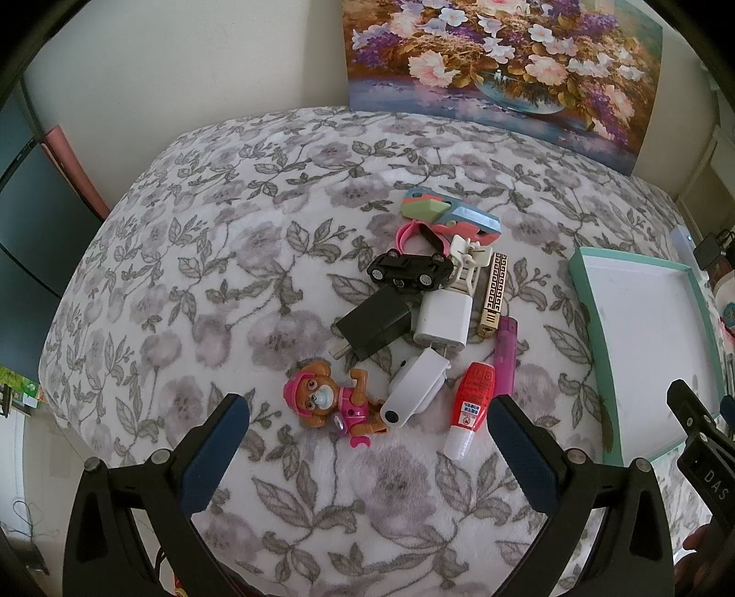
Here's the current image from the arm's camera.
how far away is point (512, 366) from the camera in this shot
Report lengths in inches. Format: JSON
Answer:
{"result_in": 8.2}
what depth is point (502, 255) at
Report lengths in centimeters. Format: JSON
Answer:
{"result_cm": 24.1}
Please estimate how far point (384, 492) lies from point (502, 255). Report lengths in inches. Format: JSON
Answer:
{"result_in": 9.1}
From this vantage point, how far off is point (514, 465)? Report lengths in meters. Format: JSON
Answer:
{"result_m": 0.080}
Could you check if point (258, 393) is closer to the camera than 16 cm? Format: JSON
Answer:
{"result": false}
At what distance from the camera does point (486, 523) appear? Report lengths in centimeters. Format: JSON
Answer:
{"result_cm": 16.1}
